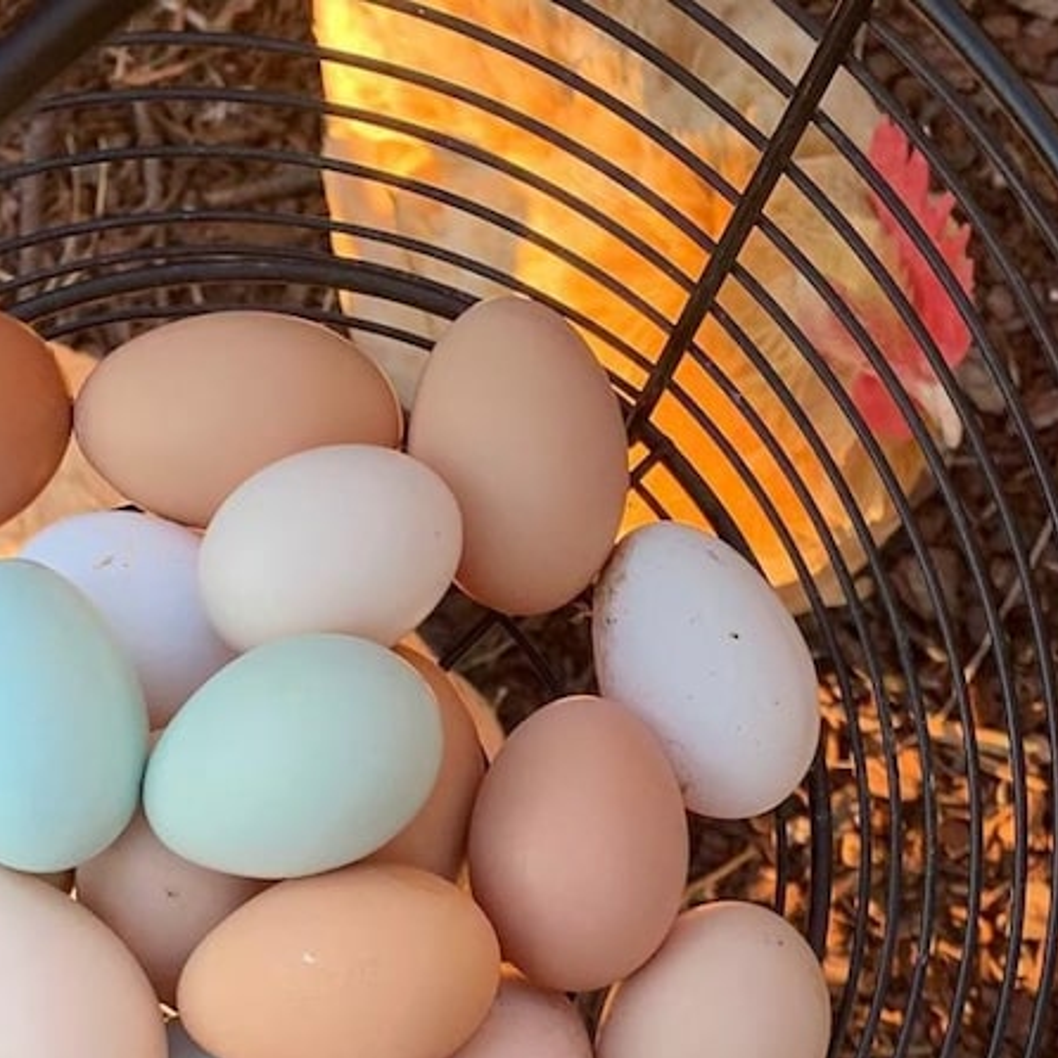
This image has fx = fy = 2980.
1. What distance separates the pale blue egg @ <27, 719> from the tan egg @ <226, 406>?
Somewhere around 7.8 centimeters.
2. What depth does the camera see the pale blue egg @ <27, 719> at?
The pale blue egg @ <27, 719> sits about 50.6 centimeters away.
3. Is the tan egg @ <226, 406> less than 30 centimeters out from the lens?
nope
